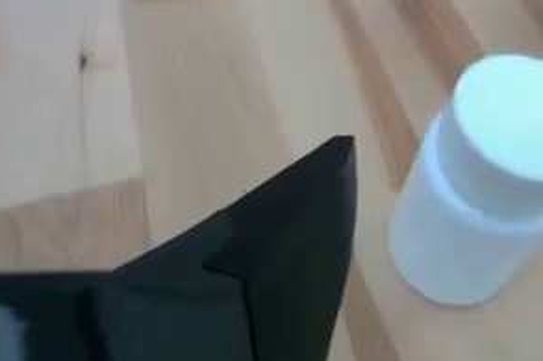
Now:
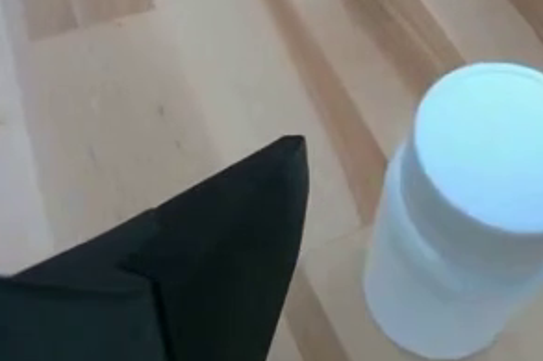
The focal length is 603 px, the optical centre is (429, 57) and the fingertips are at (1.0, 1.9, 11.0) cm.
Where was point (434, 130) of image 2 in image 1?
[467, 96]
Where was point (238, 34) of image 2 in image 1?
[302, 21]
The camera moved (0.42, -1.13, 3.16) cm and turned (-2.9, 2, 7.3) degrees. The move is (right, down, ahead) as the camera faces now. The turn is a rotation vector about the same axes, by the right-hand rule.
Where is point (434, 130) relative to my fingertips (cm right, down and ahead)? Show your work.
Match in image 1: (467, 96)
Lens distortion: small
With the camera's turn undone = (467, 96) rotated by (2.9, -2, -7.3) degrees = (449, 62)
Disparity in y = 62 - 130 = -68 px
Pixels from centre = 62 - 57 = 5 px
Depth = (focal length × move down - pixels from centre × move ahead) / disparity = (603 × (-1.13) - 5 × 3.16) / (-68) = (-681.39 - 15.8) / (-68) = -697.19 / (-68) = 10.3 cm
Right of the camera = (x - centre x) × depth / focal length = (434 - 429) × 10.3 / 603 = 0.1 cm
Down from the camera = (y - centre y) × depth / focal length = (130 - 57) × 10.3 / 603 = 1.2 cm
Offset = (right, down, depth) - fingertips = (0.1, 1.2, 10.3) - (1.0, 1.9, 11.0) = (-0.9, -0.7, -0.7) cm
Is that point where the fingertips would close? yes
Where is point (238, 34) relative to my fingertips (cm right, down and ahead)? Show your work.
Match in image 1: (302, 21)
Lens distortion: small
With the camera's turn undone = (302, 21) rotated by (2.9, -2, -7.3) degrees = (274, 8)
Disparity in x = 274 - 238 = 36 px
Pixels from centre = 274 - 429 = -155 px
Depth = (focal length × move right - pixels from centre × move ahead) / disparity = (603 × 0.42 - (-155) × 3.16) / 36 = (253.26 - (-489.8)) / 36 = 743.06 / 36 = 20.6 cm
Right of the camera = (x - centre x) × depth / focal length = (238 - 429) × 20.6 / 603 = -6.5 cm
Down from the camera = (y - centre y) × depth / focal length = (34 - 57) × 20.6 / 603 = -0.8 cm
Offset = (right, down, depth) - fingertips = (-6.5, -0.8, 20.6) - (1.0, 1.9, 11.0) = (-7.5, -2.7, 9.6) cm
Is that point where the fingertips would close? no
